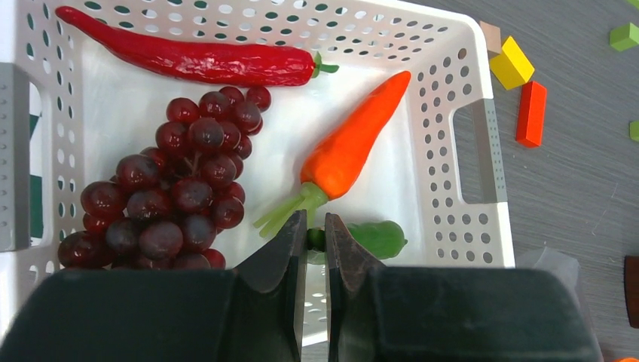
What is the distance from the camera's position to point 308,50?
0.27 m

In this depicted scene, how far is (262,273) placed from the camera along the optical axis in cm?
8.1

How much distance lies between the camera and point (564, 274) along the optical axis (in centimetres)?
37.8

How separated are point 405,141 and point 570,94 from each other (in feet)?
0.94

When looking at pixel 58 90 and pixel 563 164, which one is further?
pixel 563 164

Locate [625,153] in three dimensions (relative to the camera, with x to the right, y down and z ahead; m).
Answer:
(0.442, -0.041, 0.466)

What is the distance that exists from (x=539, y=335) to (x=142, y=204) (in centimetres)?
17.5

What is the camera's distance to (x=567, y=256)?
1.249 feet

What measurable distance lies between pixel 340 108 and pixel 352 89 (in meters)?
0.02

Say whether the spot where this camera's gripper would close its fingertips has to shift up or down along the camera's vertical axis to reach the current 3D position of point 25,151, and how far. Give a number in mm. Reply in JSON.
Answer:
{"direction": "up", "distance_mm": 32}

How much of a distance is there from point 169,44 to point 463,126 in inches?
11.29

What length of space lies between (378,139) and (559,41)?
335mm

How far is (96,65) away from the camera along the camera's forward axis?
0.22m

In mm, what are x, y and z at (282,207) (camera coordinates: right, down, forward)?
(-27, 19, 238)

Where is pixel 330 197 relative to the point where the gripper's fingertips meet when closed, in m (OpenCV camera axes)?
(0.011, -0.006, 0.096)

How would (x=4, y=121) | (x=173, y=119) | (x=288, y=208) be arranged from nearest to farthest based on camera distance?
1. (x=4, y=121)
2. (x=173, y=119)
3. (x=288, y=208)

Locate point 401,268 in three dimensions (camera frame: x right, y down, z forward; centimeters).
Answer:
(0.9, 0.9, 3.5)

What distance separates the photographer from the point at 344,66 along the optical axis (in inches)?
11.56

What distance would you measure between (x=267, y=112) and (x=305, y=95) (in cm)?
3.7

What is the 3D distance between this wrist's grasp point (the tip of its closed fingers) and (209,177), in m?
0.08

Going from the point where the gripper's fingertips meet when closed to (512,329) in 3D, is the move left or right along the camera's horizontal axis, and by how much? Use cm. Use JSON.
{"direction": "right", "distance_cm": 2.2}

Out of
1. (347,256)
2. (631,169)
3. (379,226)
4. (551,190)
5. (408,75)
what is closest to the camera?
(347,256)

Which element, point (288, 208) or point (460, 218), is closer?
point (288, 208)

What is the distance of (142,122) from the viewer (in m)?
0.23

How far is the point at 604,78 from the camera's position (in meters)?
0.47

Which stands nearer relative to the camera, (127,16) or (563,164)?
(127,16)

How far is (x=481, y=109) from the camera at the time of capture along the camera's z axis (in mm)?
248
